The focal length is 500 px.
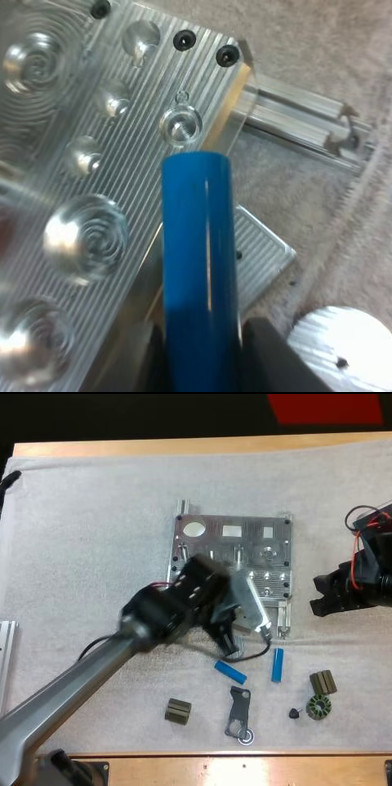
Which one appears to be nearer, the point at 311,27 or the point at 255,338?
the point at 255,338

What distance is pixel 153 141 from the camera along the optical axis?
223mm

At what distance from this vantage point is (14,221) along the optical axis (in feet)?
0.759

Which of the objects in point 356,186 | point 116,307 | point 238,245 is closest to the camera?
point 116,307

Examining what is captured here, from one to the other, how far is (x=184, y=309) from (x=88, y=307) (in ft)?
0.459

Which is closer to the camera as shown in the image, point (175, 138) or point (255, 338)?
point (255, 338)

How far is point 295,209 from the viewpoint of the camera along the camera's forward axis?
26.3 cm

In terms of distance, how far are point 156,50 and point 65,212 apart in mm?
86

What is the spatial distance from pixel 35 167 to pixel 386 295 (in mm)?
180

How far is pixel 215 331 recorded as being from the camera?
8.7 centimetres

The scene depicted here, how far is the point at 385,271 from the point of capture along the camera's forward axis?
248 millimetres

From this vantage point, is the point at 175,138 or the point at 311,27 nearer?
the point at 175,138

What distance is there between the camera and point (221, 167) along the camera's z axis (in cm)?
9.6

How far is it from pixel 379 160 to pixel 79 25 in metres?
0.163

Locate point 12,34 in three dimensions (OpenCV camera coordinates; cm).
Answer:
(-9.1, -8.0, 24.8)

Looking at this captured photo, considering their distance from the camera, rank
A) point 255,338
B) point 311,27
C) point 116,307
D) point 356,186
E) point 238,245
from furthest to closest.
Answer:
1. point 311,27
2. point 356,186
3. point 238,245
4. point 116,307
5. point 255,338

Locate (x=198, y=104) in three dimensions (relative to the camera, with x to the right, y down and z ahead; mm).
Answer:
(1, -41, 222)

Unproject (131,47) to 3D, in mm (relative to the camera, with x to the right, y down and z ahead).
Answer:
(-30, -69, 233)

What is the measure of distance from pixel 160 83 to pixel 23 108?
0.225 ft

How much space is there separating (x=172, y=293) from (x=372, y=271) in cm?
18.4

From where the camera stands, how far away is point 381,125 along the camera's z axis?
0.260m

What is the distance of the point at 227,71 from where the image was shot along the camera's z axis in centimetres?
22.1

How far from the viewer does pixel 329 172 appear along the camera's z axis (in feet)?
0.862
